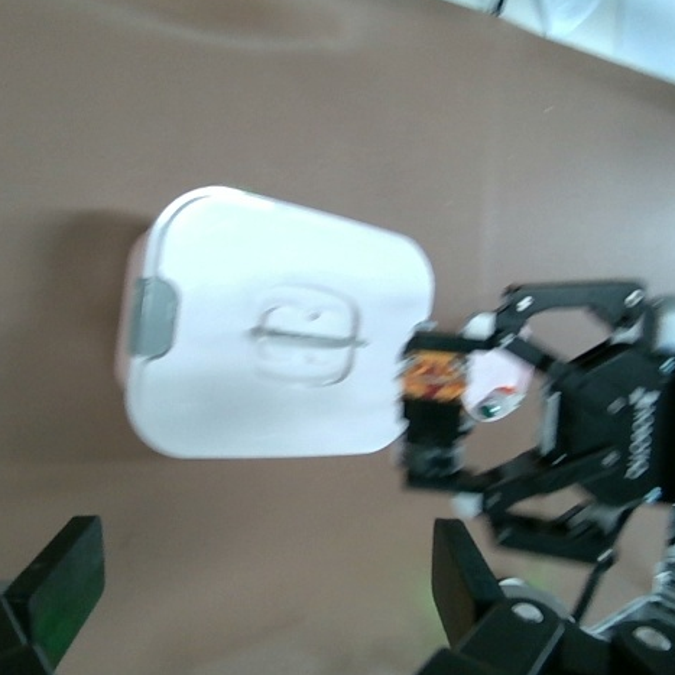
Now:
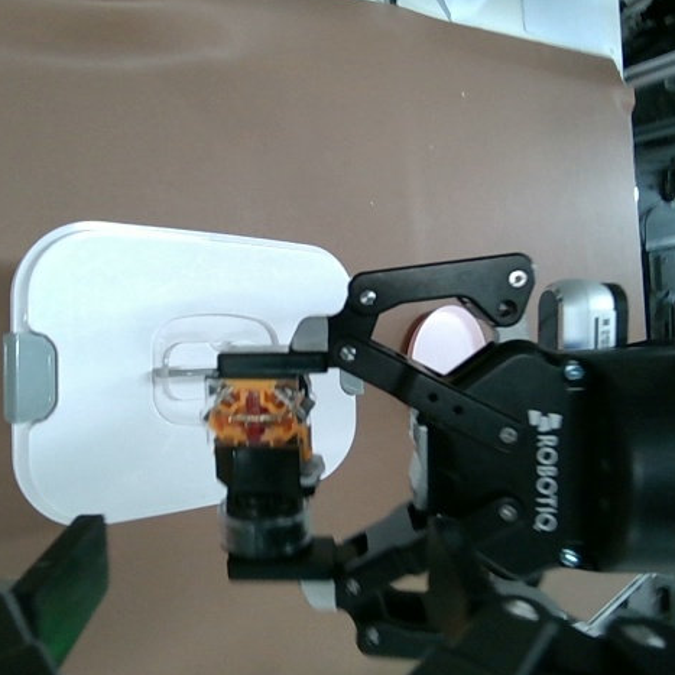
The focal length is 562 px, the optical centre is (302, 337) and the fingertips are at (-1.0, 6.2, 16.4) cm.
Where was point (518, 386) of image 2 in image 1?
[625, 373]
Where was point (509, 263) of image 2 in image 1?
[628, 289]
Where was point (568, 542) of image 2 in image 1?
[652, 486]
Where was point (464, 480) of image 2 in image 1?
[579, 435]
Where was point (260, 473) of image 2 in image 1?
[431, 419]
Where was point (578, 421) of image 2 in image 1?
[668, 401]
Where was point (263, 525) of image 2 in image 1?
[429, 454]
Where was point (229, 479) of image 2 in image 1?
[411, 419]
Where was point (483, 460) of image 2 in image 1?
[594, 422]
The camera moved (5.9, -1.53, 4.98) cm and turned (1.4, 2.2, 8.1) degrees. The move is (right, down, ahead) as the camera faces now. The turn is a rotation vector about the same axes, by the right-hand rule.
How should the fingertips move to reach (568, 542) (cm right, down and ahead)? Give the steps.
Match in image 1: (652, 486)
Lens distortion: small
With the camera's turn undone = (652, 486) rotated by (-1.4, -2.2, -8.1) degrees = (643, 449)
Parallax in y = 449 - 542 = -93 px
Pixels from centre = 449 - 337 = 112 px
Depth = (focal length * move down - pixels from centre * move ahead) / parallax = (562 * (-1.53) - 112 * 4.98) / (-93) = (-859.86 - 557.76) / (-93) = -1417.62 / (-93) = 15.2 cm
Right of the camera = (x - centre x) * depth / focal length = (568 - 302) * 15.2 / 562 = 7.2 cm
Down from the camera = (y - centre y) * depth / focal length = (542 - 337) * 15.2 / 562 = 5.5 cm
From the fingertips = (right, down, depth) - fingertips = (7.2, 5.5, 15.2) - (-1.0, 6.2, 16.4) = (8.2, -0.7, -1.2) cm
Between the fingers? no
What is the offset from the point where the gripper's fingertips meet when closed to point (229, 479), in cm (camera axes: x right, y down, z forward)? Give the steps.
Match in image 1: (411, 419)
Lens distortion: small
With the camera's turn undone = (411, 419) rotated by (-1.4, -2.2, -8.1) degrees = (401, 418)
Parallax in x = 401 - 229 = 172 px
Pixels from centre = 401 - 302 = 99 px
Depth = (focal length * move right - pixels from centre * move ahead) / parallax = (562 * 5.9 - 99 * 4.98) / 172 = (3315.8 - 493.02) / 172 = 2822.78 / 172 = 16.4 cm
Right of the camera = (x - centre x) * depth / focal length = (229 - 302) * 16.4 / 562 = -2.1 cm
Down from the camera = (y - centre y) * depth / focal length = (479 - 337) * 16.4 / 562 = 4.1 cm
From the fingertips = (right, down, depth) - fingertips = (-2.1, 4.1, 16.4) - (-1.0, 6.2, 16.4) = (-1.1, -2.1, 0.0) cm
Between the fingers? no
